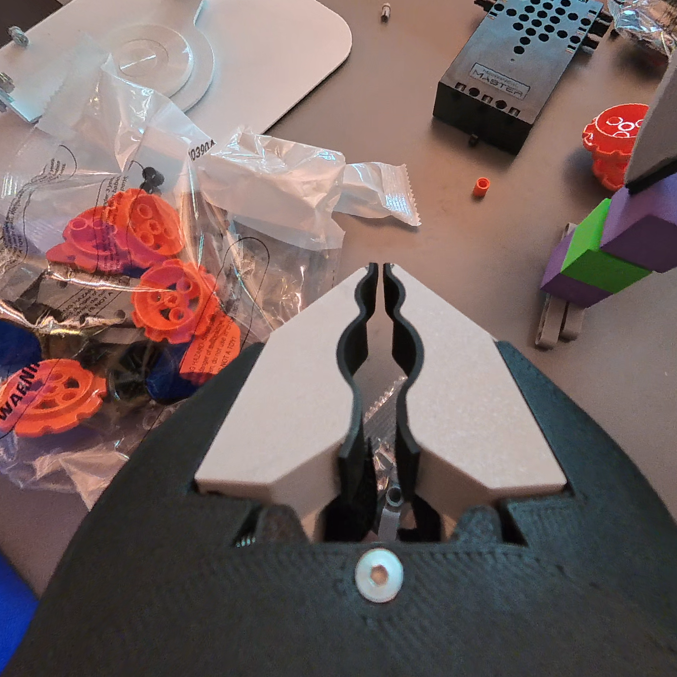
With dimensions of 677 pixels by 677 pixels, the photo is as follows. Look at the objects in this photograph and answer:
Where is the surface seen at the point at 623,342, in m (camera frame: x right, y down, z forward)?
(0.145, 0.002, 0.178)

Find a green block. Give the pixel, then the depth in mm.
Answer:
(602, 262), 136 mm

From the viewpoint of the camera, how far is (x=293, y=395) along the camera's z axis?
8.3 centimetres

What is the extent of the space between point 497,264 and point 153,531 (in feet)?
0.61

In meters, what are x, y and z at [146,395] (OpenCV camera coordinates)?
(-0.080, 0.023, 0.179)

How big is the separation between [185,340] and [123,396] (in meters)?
0.03

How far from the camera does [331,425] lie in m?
0.08

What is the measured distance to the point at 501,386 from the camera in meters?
0.08

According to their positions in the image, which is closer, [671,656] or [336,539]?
[671,656]

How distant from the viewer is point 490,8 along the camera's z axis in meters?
0.22

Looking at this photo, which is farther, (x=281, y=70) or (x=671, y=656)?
(x=281, y=70)

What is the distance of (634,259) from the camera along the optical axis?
0.411 feet

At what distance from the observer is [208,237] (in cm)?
18.5

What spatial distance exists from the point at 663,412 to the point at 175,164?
252mm

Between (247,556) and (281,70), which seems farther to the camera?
(281,70)

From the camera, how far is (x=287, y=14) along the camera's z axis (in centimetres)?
24.1

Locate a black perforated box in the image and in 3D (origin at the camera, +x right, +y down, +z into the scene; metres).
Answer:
(519, 59), at (0.102, -0.156, 0.192)

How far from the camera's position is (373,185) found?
7.94 inches

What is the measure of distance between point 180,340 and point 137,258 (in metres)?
0.04
